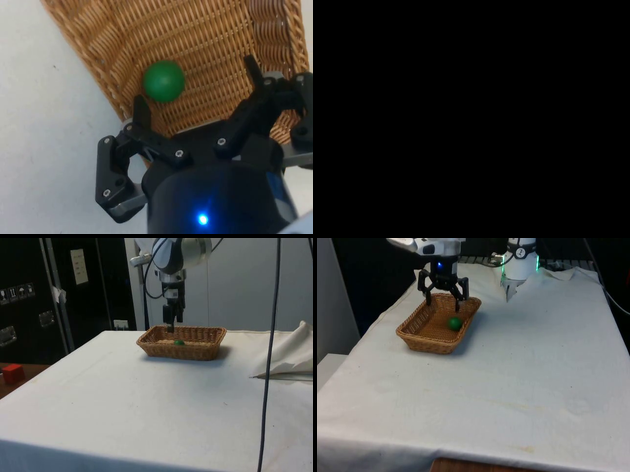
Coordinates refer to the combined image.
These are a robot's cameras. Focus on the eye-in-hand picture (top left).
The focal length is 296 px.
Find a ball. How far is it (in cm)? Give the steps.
Location: (164, 81)
Endpoints: (142, 81), (184, 81)
Size in pixels = 184 - 142 = 42 px
Physical size ~ 4.5 cm
Distance = focal length * physical size / size in pixels = 296 * 4.5 / 42 = 31.7 cm
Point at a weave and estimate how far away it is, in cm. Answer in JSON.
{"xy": [215, 44], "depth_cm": 32.1}
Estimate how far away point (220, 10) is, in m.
0.302
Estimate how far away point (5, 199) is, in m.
0.450
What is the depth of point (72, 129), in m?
0.385
